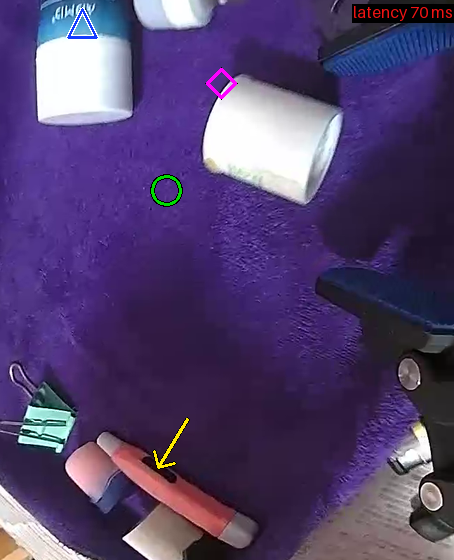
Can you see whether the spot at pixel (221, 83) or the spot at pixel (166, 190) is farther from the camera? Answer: spot at pixel (166, 190)
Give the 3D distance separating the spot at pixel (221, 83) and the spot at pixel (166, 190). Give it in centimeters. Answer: 4.5
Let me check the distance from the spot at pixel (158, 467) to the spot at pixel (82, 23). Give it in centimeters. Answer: 19.1
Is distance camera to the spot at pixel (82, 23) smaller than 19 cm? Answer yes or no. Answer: yes
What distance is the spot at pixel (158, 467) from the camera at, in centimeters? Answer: 19.3
